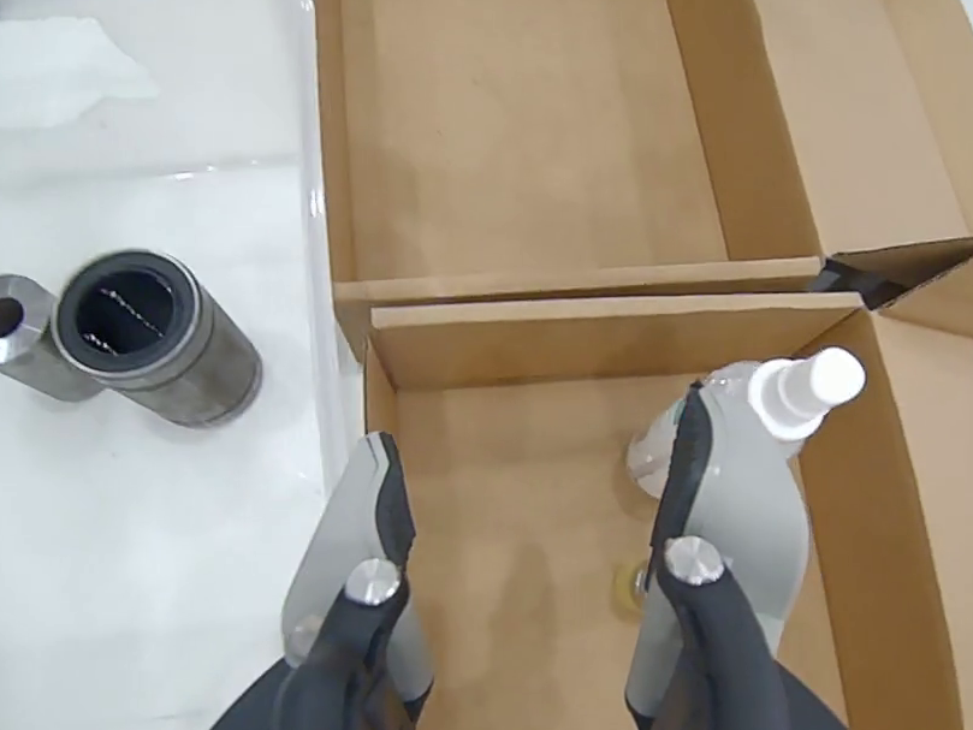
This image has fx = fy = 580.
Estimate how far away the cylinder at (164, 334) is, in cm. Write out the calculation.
True size ≈ 5.0 cm
Endpoints: (130, 398), (194, 279)
Size in pixels = √((194 − 130)² + (398 − 279)²) = 135 px
Distance = focal length × true size / size in pixels = 580 × 5.0 / 135 = 21.5 cm
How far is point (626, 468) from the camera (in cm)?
28.4
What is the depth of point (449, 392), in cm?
28.0
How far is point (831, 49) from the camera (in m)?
0.314
